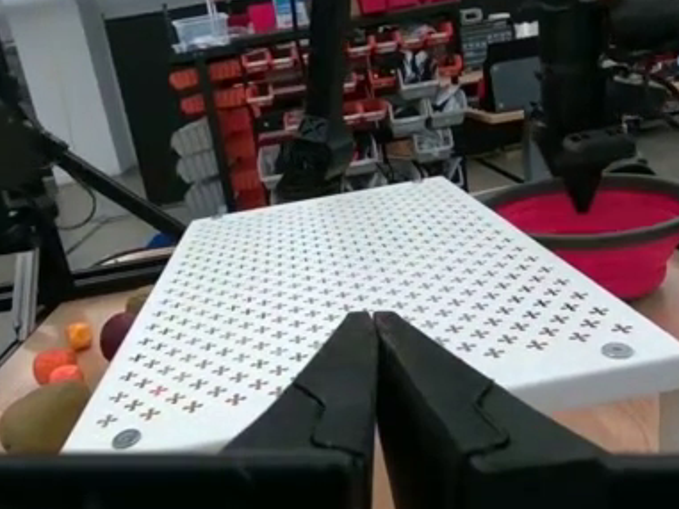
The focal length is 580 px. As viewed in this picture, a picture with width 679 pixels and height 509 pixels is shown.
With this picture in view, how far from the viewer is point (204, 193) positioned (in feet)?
10.101

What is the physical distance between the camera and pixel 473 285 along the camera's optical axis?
0.275m

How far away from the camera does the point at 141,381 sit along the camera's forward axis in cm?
23.5

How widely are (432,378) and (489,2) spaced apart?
5581 mm

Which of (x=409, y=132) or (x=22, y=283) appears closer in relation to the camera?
(x=22, y=283)

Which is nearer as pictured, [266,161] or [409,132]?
[409,132]

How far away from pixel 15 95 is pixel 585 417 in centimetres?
71.1

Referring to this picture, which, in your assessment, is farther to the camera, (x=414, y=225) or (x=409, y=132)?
(x=409, y=132)

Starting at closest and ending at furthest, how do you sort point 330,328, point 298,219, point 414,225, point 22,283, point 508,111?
point 330,328, point 414,225, point 298,219, point 22,283, point 508,111

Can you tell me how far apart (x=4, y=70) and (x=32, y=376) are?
14.98 inches

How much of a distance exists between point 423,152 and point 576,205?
1.930 m

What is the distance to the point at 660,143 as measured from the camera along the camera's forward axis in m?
4.717

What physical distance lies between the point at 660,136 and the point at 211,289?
5.545 m

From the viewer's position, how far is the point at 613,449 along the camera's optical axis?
1.166 feet

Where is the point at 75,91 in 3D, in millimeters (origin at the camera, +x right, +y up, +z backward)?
(-2528, 1562, -5343)

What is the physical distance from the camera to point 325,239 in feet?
1.226

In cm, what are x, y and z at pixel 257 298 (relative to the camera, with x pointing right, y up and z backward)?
(-4.3, -2.2, -29.8)

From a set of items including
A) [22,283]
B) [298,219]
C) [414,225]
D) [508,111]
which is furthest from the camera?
[508,111]

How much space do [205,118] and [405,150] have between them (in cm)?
108.7

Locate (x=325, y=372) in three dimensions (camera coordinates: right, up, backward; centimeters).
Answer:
(-0.2, -1.6, -7.8)

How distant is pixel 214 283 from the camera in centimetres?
32.4

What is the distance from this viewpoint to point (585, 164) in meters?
0.529

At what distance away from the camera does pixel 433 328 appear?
0.244 m
